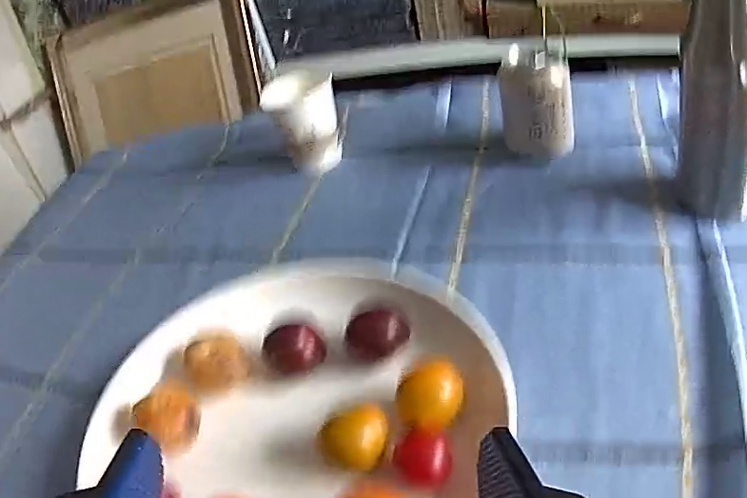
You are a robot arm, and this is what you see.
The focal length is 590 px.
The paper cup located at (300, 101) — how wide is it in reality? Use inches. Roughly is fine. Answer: 2
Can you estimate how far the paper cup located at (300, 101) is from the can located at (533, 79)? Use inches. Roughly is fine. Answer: 9
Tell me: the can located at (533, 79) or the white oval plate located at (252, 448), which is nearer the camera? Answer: white oval plate
